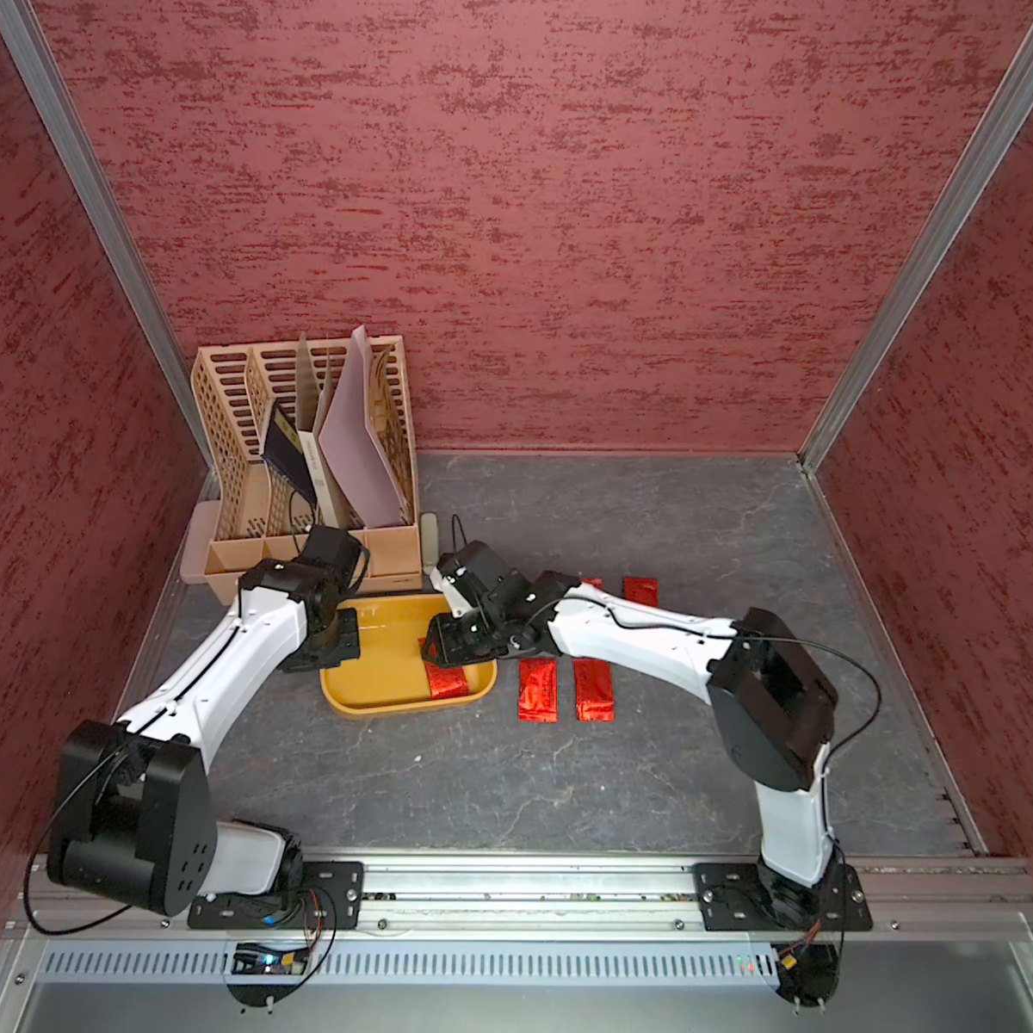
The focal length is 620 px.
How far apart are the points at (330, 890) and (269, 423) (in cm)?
69.0
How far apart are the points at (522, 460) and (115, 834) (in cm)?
92.2
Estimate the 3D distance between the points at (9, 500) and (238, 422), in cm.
42.7
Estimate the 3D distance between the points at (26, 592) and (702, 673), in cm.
77.9
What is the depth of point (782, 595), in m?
1.04
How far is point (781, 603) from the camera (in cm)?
102.9
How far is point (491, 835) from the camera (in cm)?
80.4
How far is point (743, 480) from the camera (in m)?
1.20
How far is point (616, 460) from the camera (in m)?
1.23
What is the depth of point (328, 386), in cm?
90.5
